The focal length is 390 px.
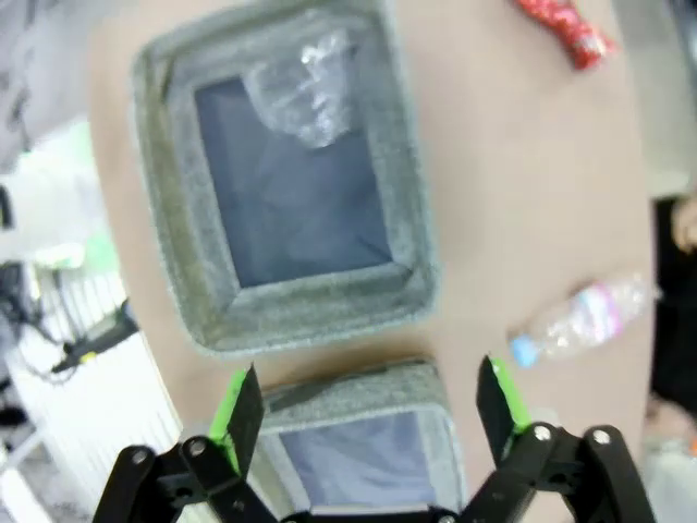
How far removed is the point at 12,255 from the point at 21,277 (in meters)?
0.21

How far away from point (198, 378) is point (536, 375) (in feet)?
1.26

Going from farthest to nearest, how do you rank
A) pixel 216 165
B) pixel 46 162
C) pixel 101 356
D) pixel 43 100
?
pixel 43 100, pixel 101 356, pixel 46 162, pixel 216 165

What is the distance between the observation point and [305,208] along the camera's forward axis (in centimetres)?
37.2

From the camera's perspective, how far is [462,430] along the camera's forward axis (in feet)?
1.39

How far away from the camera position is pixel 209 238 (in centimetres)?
37.9

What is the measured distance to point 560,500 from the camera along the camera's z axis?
0.44 metres

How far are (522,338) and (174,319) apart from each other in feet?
1.20

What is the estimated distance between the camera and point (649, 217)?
1.175ft

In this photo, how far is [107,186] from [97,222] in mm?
188

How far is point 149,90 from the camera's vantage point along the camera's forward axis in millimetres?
314

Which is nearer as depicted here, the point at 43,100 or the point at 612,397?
the point at 612,397

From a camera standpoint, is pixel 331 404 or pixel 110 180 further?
pixel 110 180

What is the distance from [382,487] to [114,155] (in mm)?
496

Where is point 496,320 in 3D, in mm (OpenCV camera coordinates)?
(156, 52, 393)

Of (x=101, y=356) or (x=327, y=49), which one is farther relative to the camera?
(x=101, y=356)

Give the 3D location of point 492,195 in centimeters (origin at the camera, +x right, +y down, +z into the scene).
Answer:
(14.3, -7.3, 36.6)

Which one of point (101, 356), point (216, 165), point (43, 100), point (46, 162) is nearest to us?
point (216, 165)

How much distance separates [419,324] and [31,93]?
180.9 cm

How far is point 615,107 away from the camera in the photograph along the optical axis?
13.22 inches

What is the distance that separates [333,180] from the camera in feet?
1.20

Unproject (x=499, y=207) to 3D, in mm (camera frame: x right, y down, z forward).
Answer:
(150, -62, 368)

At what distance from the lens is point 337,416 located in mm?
328
